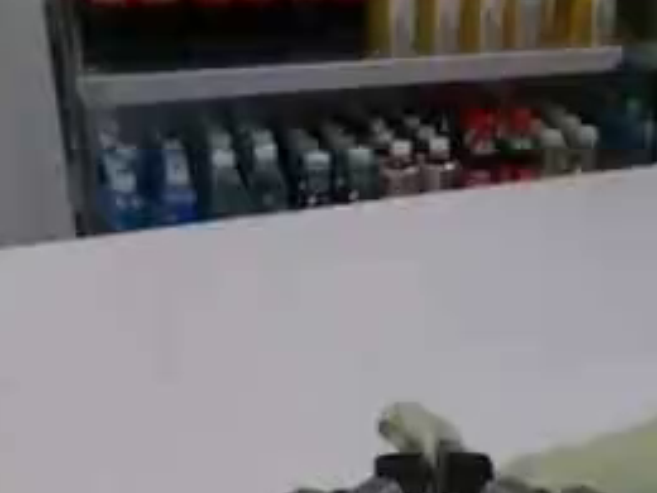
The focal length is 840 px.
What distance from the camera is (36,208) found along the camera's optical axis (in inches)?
71.15

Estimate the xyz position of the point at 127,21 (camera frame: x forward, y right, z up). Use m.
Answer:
(1.194, -0.279, 0.315)

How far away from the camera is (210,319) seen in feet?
1.40

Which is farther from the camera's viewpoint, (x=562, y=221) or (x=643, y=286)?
(x=562, y=221)

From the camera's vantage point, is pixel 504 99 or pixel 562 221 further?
pixel 504 99

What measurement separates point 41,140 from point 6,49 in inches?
7.46

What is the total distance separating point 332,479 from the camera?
31.4 centimetres

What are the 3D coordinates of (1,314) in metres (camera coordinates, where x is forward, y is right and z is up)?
(0.435, -0.166, -0.035)

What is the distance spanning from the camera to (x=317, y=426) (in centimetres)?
34.5

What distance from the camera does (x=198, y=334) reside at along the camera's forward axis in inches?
16.29

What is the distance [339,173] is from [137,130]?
13.42 inches

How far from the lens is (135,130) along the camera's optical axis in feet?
4.60

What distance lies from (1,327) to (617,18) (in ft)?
4.17

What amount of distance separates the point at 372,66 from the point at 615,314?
2.952ft

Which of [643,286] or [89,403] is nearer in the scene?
[89,403]

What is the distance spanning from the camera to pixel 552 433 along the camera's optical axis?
33.6 centimetres

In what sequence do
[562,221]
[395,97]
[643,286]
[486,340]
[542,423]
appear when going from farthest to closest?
[395,97]
[562,221]
[643,286]
[486,340]
[542,423]

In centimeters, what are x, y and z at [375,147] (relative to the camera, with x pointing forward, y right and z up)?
(142.6, 8.2, 16.7)

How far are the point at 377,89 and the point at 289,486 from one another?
1.28m

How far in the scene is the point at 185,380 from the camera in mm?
376

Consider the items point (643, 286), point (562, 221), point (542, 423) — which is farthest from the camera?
point (562, 221)

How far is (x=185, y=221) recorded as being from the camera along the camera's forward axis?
128.9 centimetres

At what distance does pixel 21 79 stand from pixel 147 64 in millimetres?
596
